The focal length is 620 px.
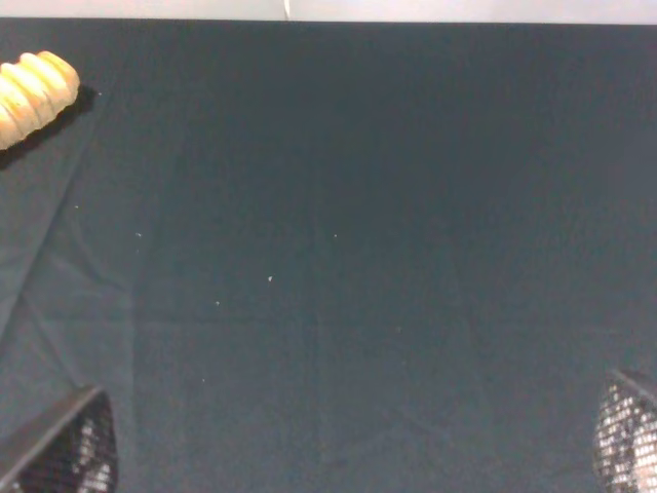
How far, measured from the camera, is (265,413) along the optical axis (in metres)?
0.382

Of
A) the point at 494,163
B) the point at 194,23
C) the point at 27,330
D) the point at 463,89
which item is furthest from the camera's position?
the point at 194,23

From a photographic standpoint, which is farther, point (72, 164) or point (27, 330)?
point (72, 164)

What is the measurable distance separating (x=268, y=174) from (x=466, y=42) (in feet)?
0.842

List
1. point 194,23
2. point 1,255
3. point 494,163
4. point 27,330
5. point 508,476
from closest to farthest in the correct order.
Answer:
point 508,476 < point 27,330 < point 1,255 < point 494,163 < point 194,23

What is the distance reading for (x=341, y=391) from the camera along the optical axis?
0.391 metres

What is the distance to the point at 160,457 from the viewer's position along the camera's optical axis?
0.367 m

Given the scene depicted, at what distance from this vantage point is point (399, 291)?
43.6 centimetres

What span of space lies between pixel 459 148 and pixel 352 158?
0.295 ft

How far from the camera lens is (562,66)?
0.592 metres

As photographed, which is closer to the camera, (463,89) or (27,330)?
(27,330)

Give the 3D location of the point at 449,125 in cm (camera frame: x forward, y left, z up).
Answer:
(54.1, -10.2, 10.5)

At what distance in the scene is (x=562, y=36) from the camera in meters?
0.623

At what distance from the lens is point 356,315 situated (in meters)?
0.423

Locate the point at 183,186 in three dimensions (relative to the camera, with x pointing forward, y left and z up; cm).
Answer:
(50.0, 11.8, 4.8)

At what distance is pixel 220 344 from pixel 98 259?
120mm

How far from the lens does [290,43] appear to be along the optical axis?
2.039ft

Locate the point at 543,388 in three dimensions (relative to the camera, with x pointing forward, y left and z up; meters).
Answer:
(0.391, -0.132, -0.088)

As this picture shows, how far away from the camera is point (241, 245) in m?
0.462

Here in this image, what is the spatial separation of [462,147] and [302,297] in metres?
0.198

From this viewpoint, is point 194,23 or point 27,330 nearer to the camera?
point 27,330

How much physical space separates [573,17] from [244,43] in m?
0.329

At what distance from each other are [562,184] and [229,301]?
0.901 feet
